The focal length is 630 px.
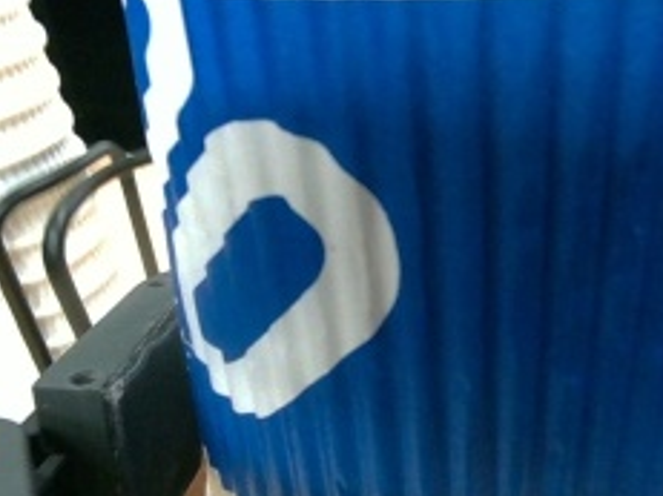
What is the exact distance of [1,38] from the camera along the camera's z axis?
21.5 centimetres

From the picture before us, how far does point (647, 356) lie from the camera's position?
0.051m

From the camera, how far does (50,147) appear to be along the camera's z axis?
0.781 feet

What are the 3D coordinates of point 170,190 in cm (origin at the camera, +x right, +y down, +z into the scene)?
(-1.4, -0.5, 5.7)

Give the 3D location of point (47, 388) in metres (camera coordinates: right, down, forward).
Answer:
(-0.030, 0.015, 0.069)

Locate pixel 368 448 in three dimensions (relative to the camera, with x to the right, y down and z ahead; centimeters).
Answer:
(0.3, 1.8, 5.5)

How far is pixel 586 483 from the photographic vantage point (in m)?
0.055

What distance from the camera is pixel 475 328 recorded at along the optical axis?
48mm

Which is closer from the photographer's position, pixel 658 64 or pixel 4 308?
pixel 658 64

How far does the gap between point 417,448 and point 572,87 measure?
1.27 inches

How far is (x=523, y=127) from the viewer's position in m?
0.042

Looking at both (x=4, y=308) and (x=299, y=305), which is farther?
(x=4, y=308)

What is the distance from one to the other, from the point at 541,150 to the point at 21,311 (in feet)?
0.774

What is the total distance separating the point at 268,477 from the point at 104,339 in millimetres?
29

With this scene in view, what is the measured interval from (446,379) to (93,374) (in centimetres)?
4.1

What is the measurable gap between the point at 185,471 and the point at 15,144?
7.15 inches

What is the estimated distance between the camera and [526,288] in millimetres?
47

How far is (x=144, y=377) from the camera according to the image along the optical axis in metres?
0.074

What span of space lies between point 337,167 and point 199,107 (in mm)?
12

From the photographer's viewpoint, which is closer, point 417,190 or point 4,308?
point 417,190

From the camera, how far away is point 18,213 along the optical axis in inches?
9.13
